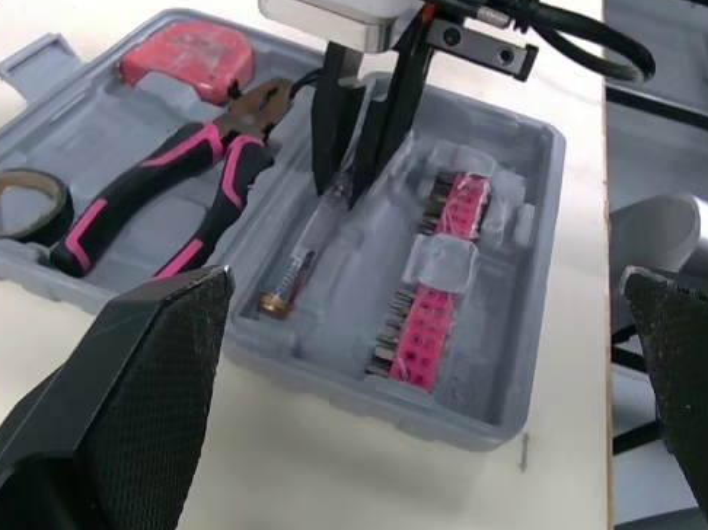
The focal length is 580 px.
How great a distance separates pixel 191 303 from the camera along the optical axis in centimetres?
8.2

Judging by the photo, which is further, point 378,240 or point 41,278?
point 378,240

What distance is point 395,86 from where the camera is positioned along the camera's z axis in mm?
224

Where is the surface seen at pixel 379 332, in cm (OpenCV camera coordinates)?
(1.0, 2.6, 22.6)

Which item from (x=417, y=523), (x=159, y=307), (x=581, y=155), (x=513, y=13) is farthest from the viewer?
(x=581, y=155)

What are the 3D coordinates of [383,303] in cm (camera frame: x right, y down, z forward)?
(1.3, 1.6, 23.6)

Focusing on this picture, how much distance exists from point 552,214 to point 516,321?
0.231 feet

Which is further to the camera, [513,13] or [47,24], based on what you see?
[47,24]

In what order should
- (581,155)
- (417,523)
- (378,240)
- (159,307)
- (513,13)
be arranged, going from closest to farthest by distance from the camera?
(159,307) → (513,13) → (417,523) → (378,240) → (581,155)

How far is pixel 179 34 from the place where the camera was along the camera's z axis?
32.7 cm

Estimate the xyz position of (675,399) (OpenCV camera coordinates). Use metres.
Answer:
(0.049, 0.020, 0.085)

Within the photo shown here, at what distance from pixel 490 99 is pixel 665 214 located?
16.6 cm

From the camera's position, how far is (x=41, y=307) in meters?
0.217

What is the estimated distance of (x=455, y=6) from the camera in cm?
15.1

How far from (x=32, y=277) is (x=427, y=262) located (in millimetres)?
151

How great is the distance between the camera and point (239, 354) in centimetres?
20.3

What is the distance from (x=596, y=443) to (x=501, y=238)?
0.097 meters

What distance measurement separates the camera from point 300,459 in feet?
0.636

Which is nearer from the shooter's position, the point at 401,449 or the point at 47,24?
the point at 401,449

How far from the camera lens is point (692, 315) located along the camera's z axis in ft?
0.263

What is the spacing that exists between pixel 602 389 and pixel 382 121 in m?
0.142

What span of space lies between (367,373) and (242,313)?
0.166 ft

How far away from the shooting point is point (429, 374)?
8.12 inches
